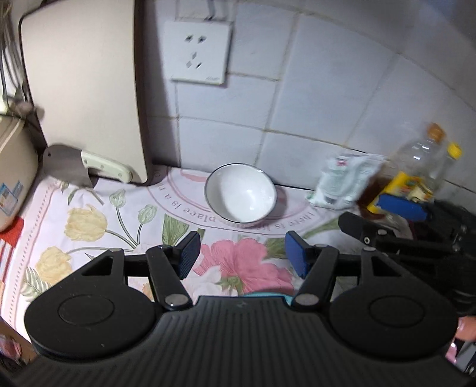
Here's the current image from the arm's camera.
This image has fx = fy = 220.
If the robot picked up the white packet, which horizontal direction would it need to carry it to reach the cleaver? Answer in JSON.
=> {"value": "left"}
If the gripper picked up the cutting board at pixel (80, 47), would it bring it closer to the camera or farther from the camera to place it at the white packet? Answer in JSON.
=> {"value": "farther"}
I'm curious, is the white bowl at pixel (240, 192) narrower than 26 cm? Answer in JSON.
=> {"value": true}
